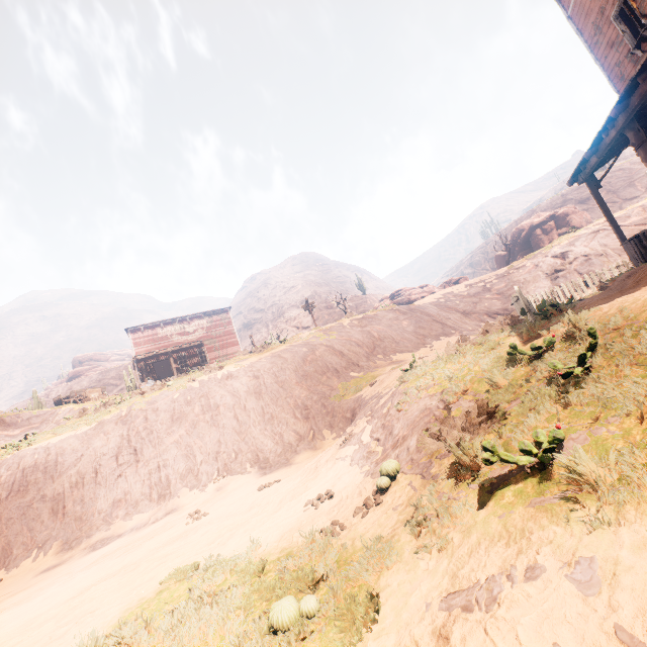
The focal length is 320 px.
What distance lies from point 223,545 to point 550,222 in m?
43.1

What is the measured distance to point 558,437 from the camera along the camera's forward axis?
3.14 m

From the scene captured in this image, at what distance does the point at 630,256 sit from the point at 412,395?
929cm

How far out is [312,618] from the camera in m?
3.35

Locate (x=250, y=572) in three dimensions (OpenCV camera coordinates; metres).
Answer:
(-1.11, 3.76, 4.88)

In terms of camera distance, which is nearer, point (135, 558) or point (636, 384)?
point (636, 384)

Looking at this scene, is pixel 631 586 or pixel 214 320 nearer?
pixel 631 586

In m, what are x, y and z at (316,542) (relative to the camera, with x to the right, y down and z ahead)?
(-0.10, 3.38, 4.99)

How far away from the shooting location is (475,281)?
33.9 m

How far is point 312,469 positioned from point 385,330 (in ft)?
46.4

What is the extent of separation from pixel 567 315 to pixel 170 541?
34.5ft

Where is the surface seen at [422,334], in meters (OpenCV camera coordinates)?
(6.52, 0.70, 21.39)

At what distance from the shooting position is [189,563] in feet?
21.0

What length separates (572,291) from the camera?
13.8m

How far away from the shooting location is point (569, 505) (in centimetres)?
255

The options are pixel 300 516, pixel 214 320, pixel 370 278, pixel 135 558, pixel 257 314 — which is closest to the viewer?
pixel 300 516

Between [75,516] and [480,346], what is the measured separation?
16.3 meters

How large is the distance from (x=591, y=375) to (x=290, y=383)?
15128 mm

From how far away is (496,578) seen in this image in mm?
2449

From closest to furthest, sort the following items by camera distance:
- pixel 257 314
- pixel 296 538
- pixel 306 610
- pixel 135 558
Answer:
pixel 306 610 → pixel 296 538 → pixel 135 558 → pixel 257 314

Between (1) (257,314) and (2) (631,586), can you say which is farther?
(1) (257,314)

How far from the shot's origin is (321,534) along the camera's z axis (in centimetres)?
549

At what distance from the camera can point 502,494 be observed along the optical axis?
3273 millimetres
